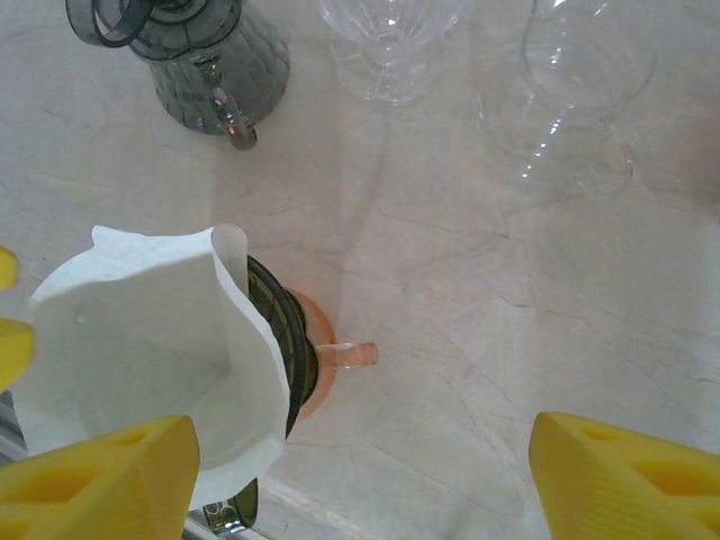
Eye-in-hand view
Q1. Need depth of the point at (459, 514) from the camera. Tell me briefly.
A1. Looks like 31.3 centimetres.

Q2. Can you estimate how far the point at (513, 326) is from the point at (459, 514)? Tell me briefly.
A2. It's about 14.0 centimetres.

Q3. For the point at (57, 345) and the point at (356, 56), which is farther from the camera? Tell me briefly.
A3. The point at (356, 56) lies farther out.

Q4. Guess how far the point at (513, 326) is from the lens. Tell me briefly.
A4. Somewhere near 33.0 centimetres.

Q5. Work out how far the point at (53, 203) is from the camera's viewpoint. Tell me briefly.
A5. I'd say 36.2 centimetres.

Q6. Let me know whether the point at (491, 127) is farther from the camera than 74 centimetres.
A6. no

